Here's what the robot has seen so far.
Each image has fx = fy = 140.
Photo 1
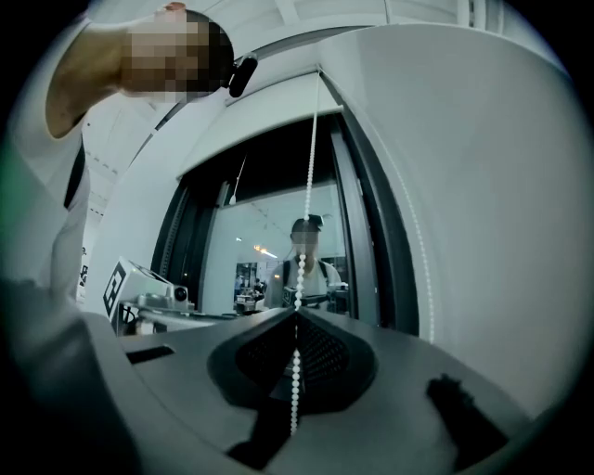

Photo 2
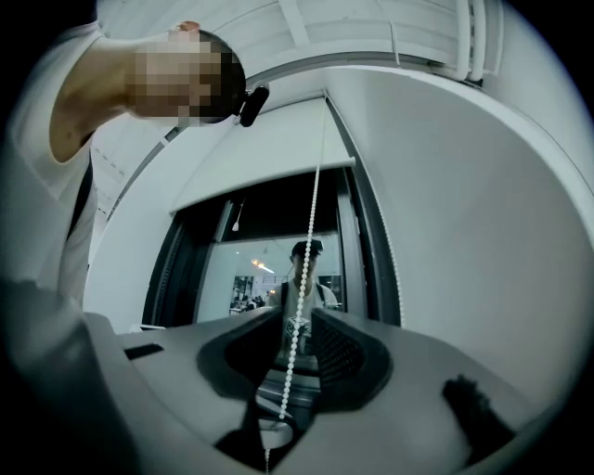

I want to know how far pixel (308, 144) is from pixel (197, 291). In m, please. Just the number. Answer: 0.754
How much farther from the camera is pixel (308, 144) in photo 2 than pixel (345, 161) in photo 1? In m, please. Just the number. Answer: 0.104
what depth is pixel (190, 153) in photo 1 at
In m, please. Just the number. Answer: 0.553
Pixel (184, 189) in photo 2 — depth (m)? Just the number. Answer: 0.540
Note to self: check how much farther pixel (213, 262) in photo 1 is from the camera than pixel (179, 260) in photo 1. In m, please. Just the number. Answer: 0.109
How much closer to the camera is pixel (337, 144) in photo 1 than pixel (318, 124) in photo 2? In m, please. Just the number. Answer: 0.139
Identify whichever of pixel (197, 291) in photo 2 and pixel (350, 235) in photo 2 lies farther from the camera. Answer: pixel (197, 291) in photo 2
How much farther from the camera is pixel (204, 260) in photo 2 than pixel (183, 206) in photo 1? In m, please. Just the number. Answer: 0.092
